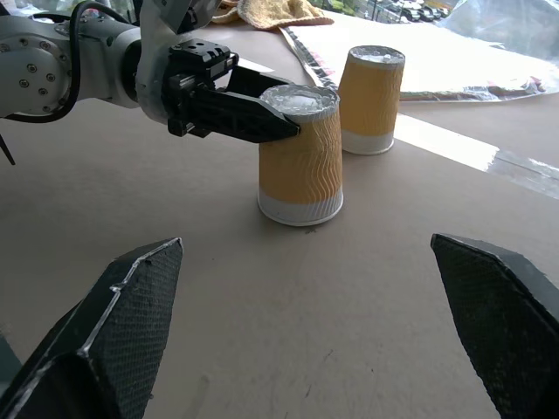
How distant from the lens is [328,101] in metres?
0.232

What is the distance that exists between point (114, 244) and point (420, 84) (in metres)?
0.389

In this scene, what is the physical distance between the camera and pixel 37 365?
5.5cm

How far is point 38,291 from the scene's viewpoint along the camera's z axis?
0.685 feet

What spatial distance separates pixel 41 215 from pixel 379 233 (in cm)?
25.8

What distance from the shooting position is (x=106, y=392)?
0.198ft

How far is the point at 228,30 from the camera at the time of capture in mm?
618

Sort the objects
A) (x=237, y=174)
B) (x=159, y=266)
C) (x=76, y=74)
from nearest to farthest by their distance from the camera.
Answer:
(x=159, y=266), (x=76, y=74), (x=237, y=174)

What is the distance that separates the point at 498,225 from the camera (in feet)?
0.843

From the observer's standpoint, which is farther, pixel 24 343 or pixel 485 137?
pixel 485 137

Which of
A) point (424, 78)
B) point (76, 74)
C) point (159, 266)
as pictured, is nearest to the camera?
point (159, 266)

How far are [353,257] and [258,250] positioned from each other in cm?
6.5

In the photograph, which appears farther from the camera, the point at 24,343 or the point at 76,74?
the point at 76,74

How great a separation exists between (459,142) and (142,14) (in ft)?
1.005

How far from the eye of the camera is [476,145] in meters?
0.343

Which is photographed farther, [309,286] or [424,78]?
[424,78]

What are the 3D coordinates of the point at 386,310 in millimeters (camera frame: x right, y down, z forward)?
(66, 60, 205)

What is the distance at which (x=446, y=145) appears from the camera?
343 mm

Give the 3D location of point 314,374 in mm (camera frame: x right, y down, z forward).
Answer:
(19, 85, 177)

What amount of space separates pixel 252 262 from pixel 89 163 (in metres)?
0.192

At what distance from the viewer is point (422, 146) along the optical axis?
34.2 cm

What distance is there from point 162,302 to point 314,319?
132 millimetres

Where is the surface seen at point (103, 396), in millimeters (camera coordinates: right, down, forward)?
(-31, 33, 60)
